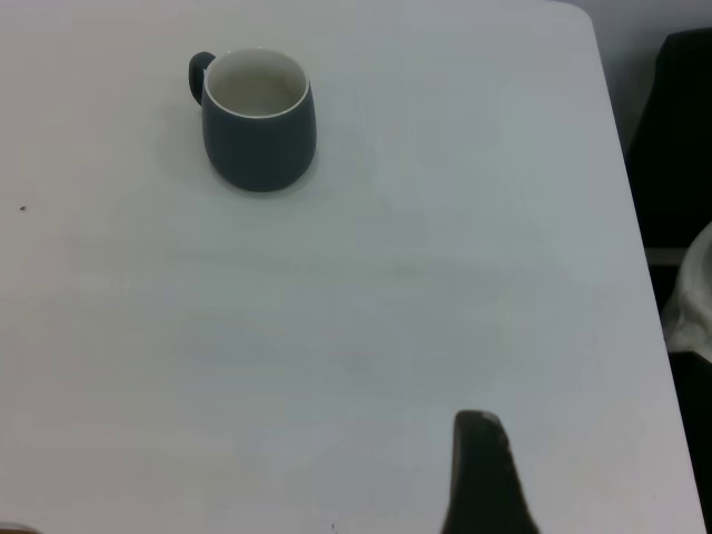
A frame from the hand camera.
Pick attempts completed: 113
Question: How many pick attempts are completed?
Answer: 113 pick attempts

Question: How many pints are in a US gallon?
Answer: There are 8 US pints in a US gallon.

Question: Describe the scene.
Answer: A mostly bare white table fills the view, with a dark mug with a pale interior standing near the top left. A dark, blurry shape pokes in at the bottom edge, probably part of the gripper. Beyond the table's right edge there are black areas and something whitish.

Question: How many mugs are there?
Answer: There is one mug.

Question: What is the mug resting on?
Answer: The white table

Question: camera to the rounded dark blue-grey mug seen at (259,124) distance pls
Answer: 51.0 centimetres

